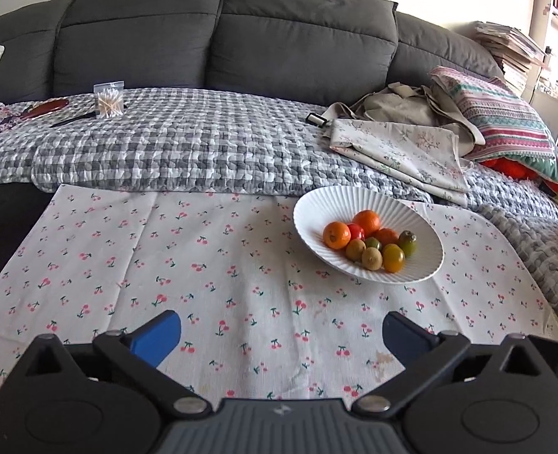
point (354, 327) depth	32.0 cm
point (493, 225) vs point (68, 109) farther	point (68, 109)
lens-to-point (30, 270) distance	30.3 cm
